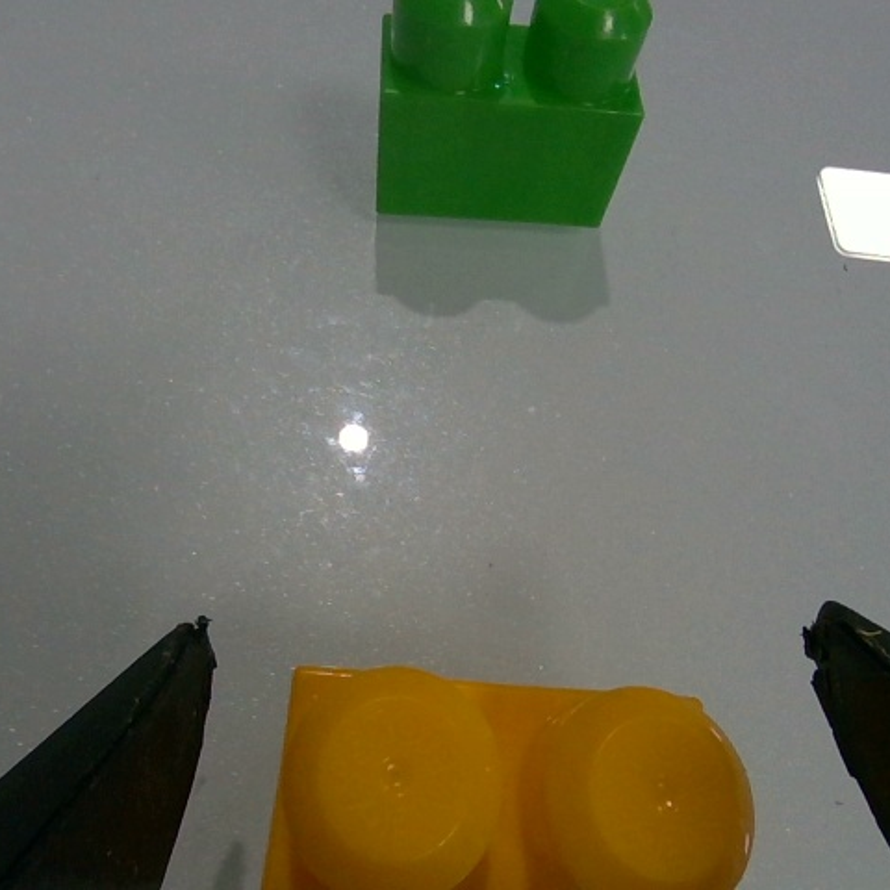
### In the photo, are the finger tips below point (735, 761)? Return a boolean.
false

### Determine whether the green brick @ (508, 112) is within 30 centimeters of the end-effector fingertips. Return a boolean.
true

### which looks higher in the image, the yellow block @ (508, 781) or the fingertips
the fingertips

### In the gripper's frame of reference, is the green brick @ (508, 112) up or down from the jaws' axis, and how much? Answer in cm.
up by 5.3 centimeters

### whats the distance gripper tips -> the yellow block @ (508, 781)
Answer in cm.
approx. 2.2 centimeters

